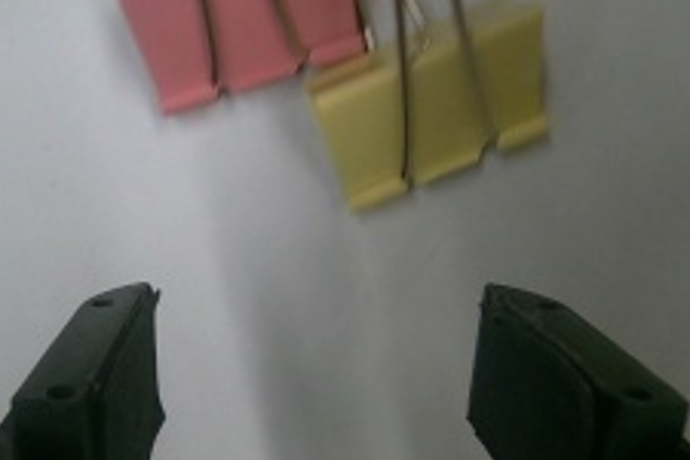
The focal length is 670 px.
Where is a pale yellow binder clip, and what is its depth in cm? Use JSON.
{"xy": [409, 127], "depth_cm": 12.3}
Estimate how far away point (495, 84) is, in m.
0.121
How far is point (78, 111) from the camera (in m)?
0.140
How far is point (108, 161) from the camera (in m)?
0.141
